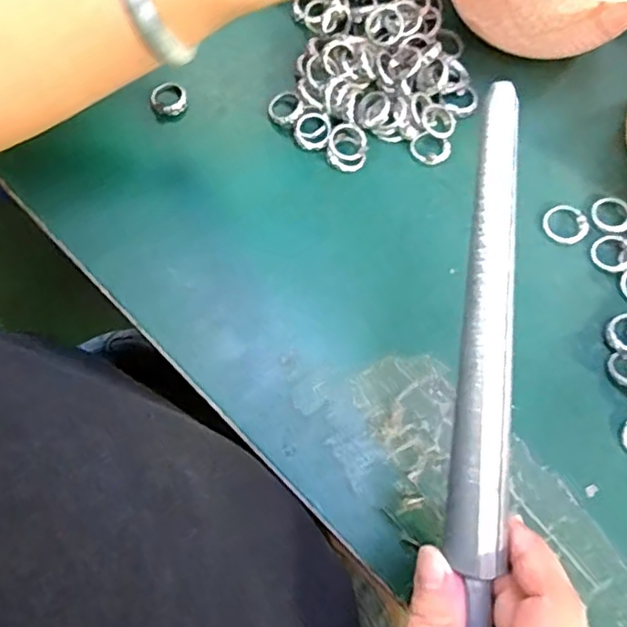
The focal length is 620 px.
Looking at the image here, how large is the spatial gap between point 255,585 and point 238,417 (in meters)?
0.094

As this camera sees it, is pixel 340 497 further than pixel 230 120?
No

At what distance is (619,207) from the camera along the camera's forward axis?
36.2cm

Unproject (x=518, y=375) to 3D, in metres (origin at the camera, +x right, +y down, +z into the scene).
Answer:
(0.103, 0.030, 0.335)

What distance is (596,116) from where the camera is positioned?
1.259 ft

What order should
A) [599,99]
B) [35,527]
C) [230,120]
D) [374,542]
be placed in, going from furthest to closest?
[599,99]
[230,120]
[374,542]
[35,527]

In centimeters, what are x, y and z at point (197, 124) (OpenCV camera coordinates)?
(-6.8, -11.0, 34.5)

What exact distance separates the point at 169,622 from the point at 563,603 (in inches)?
5.58

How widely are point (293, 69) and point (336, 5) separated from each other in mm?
47

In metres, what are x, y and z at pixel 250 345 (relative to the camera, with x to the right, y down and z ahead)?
(-0.033, 0.016, 0.318)

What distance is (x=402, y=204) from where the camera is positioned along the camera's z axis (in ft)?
1.144

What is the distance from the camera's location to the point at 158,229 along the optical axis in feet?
1.083

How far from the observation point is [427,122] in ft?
1.170

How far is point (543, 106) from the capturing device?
379 mm

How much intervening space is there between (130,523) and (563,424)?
232 millimetres

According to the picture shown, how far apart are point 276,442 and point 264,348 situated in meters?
0.046

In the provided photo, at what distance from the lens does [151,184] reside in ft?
1.102

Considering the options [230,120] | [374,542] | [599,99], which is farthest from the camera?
[599,99]

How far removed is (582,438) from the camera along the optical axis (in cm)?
33.2

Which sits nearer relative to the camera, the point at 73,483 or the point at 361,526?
the point at 73,483

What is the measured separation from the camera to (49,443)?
7.00 inches

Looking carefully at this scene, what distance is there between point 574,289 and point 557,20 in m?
0.143

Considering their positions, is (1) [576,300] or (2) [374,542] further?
(1) [576,300]
